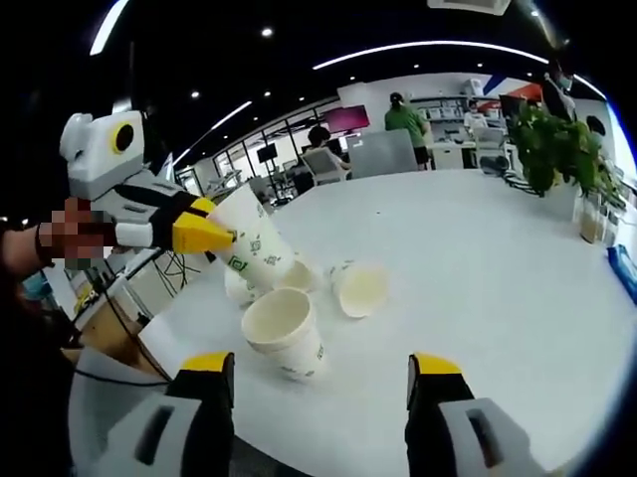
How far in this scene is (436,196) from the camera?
0.58 m

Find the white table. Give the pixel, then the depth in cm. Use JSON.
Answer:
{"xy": [478, 258], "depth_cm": 29.1}

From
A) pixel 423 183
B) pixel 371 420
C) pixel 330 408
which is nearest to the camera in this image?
pixel 371 420

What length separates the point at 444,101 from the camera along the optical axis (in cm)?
300.6

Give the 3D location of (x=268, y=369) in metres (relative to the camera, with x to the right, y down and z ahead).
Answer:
(-0.068, 0.151, 0.242)

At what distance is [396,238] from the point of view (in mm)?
436

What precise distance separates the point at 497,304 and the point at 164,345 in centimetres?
60.4

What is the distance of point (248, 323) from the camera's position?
19.5 centimetres

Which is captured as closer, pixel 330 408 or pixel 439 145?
pixel 330 408

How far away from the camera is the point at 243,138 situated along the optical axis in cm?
472.2

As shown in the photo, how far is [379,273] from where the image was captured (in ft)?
0.90

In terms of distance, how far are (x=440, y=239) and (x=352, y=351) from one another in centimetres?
28.8

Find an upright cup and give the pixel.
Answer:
(284, 333)

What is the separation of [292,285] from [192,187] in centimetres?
591.3

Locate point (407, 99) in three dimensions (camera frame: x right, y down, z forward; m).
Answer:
(1.873, -3.328, 3.300)

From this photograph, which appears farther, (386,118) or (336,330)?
(386,118)

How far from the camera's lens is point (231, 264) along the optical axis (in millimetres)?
174

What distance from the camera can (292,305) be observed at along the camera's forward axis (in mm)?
211

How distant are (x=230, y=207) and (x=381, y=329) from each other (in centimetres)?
22.3
